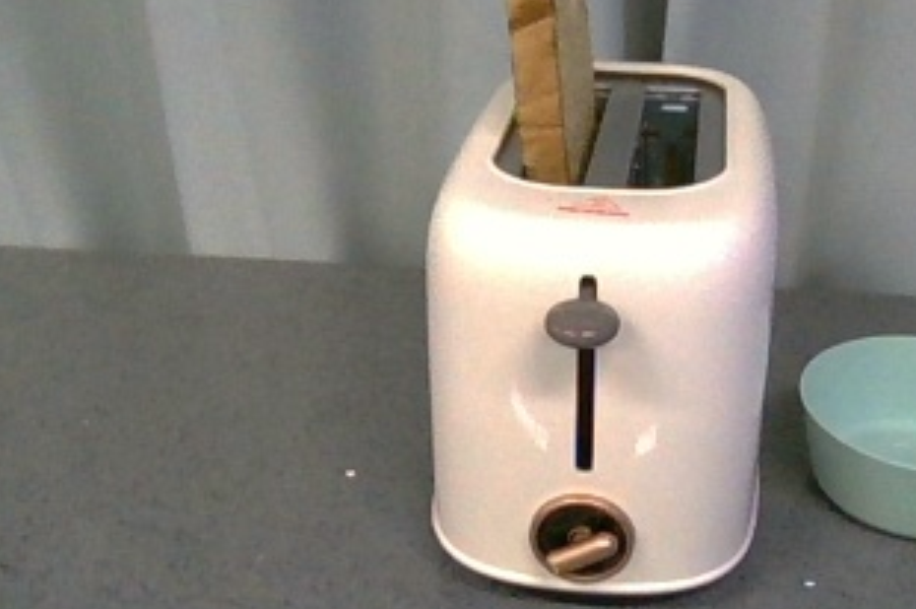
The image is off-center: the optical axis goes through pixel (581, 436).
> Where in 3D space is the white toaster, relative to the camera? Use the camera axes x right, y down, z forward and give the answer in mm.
(6, -41, 382)
